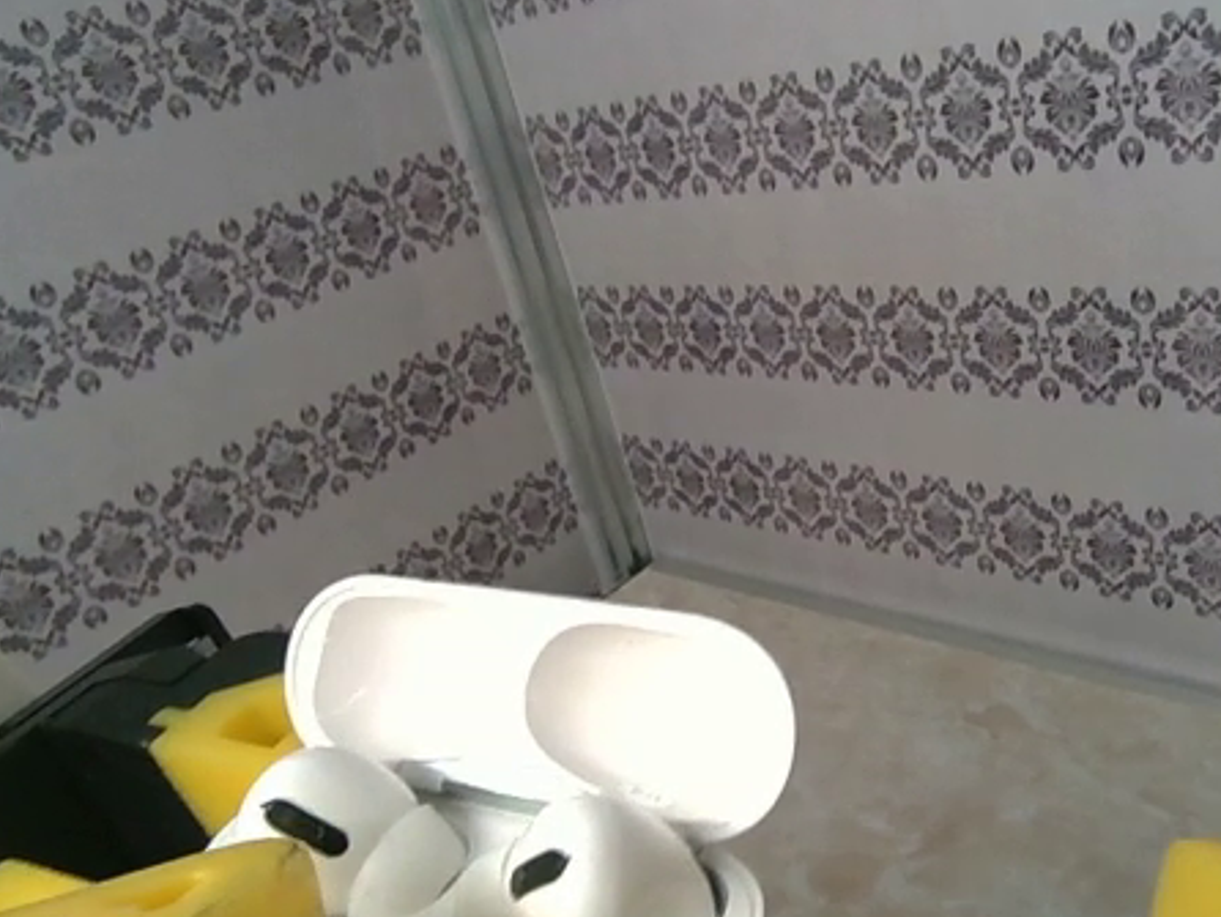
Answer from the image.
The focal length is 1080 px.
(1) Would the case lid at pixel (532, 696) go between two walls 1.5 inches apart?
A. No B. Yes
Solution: B
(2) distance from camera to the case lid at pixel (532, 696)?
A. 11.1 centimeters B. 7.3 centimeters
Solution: A
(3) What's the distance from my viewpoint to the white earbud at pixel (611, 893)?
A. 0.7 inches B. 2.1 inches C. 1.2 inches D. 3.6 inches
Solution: D
